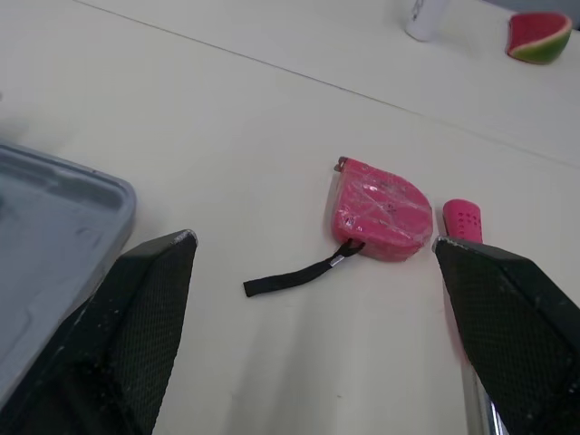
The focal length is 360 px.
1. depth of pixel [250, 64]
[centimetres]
Close to 29.5 centimetres.
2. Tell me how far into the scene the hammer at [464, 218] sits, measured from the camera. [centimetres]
About 21.4 centimetres from the camera.
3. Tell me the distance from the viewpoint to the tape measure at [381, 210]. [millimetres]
The camera is 198 millimetres from the tape measure at [381, 210].
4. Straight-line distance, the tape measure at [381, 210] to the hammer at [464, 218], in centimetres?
roughly 5.7 centimetres
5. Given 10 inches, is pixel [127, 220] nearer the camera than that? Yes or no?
yes
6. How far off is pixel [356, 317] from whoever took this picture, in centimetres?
Roughly 17.4 centimetres.
